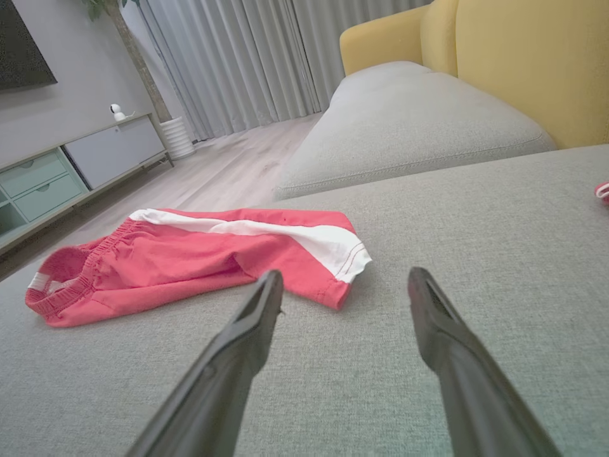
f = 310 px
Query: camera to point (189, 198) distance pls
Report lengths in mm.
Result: Point (189, 198) sits about 2010 mm away.
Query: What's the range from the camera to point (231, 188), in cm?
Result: I'd say 195.7 cm.
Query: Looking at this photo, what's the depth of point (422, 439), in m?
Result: It's about 0.131 m away.
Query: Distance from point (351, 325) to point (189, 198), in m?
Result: Roughly 1.966 m in a straight line.
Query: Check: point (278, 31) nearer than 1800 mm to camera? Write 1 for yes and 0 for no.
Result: 0
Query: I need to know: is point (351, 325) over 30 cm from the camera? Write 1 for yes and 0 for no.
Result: 0
